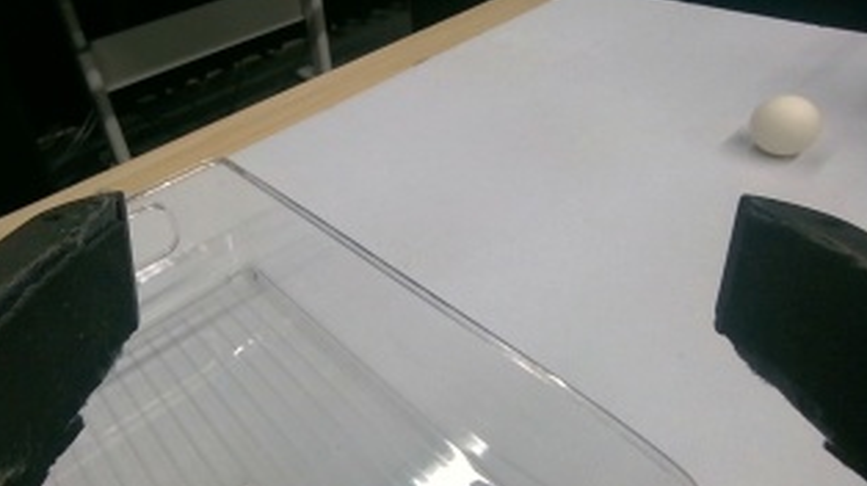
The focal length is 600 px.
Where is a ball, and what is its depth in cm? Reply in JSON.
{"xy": [785, 125], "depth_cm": 37.7}
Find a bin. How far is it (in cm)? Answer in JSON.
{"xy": [341, 393], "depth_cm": 27.7}
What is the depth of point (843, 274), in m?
0.067
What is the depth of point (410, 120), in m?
0.492
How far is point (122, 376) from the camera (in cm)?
29.7
